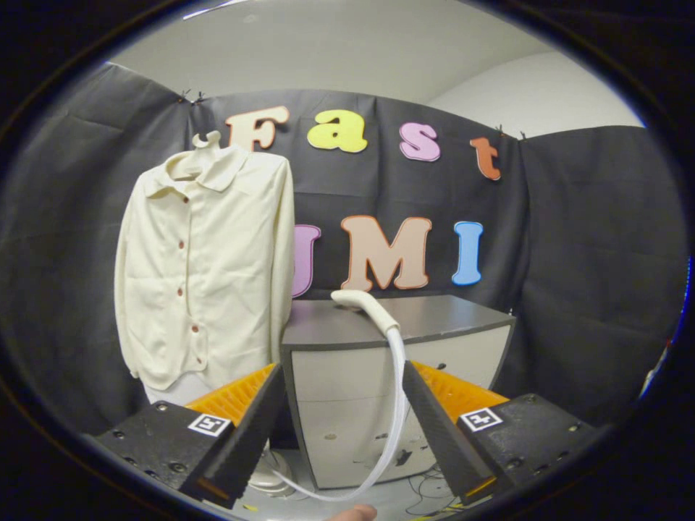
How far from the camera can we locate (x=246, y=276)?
38.0 cm

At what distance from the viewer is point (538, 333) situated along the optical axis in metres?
0.78

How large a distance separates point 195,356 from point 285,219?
1.212 ft

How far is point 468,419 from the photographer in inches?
2.40

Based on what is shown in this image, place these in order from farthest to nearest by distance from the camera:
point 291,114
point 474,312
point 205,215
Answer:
point 291,114 > point 474,312 > point 205,215

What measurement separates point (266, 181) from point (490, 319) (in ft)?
1.98

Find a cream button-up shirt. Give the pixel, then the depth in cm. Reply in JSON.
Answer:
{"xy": [205, 268], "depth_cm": 36.6}

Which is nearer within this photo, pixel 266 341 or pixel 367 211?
pixel 266 341

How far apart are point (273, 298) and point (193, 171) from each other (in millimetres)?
355

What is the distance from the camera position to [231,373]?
1.172 ft

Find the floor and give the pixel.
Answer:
[426, 499]

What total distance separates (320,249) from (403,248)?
309 mm

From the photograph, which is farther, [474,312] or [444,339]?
[474,312]

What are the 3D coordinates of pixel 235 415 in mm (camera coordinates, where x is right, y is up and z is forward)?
(-52, -81, 73)

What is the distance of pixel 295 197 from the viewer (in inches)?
31.64

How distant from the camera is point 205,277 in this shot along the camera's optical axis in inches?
14.35

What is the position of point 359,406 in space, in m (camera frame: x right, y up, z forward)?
(0.024, -0.347, 0.394)

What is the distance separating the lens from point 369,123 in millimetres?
821

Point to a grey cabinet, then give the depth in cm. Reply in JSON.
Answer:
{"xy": [451, 318], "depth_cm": 50.8}

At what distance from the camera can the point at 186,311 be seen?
1.163ft
